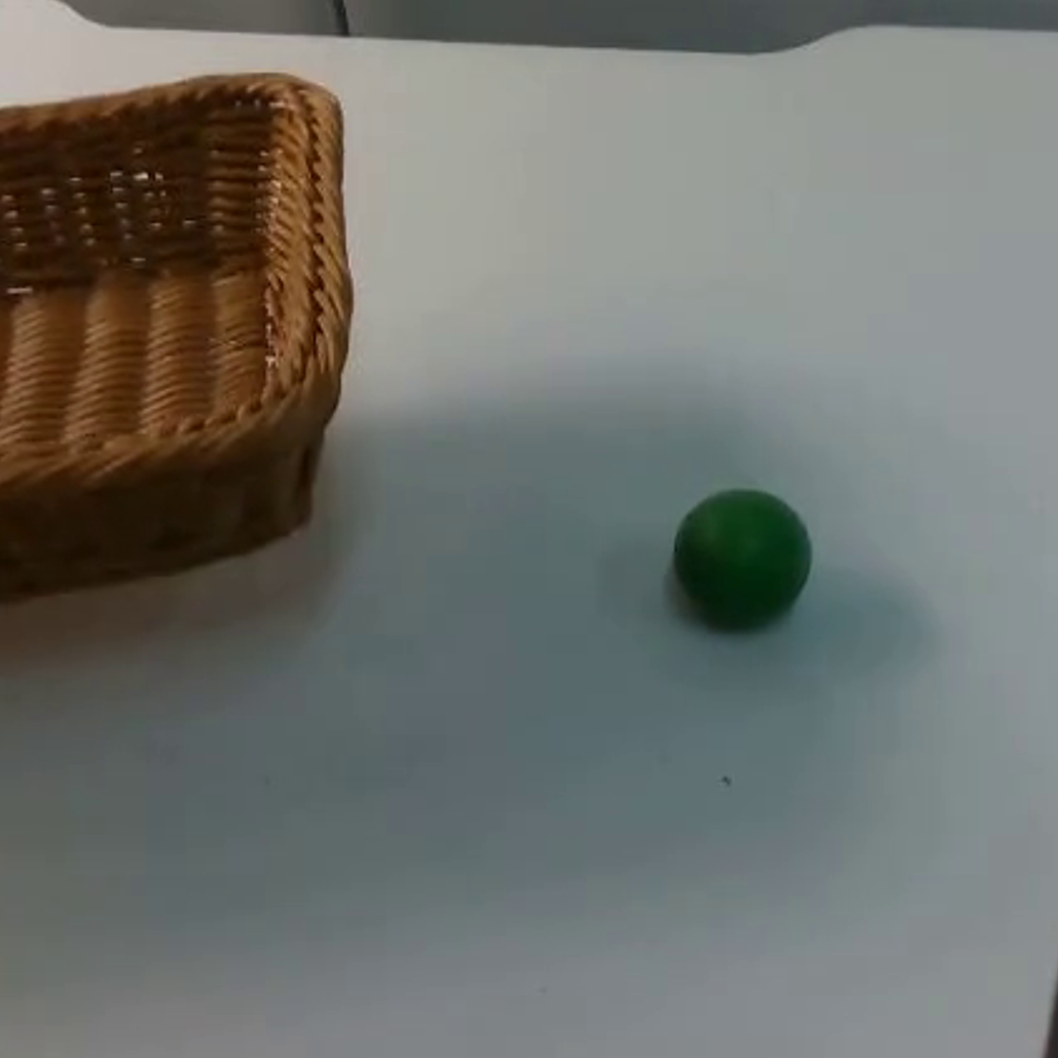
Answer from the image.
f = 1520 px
[request] Does dragging the ball rightward take it away from the middle of the image?
[reply] Yes.
[request] Suppose the robot wants the ball dead centre in its view. Should it rotate the camera right or left?
[reply] Right.
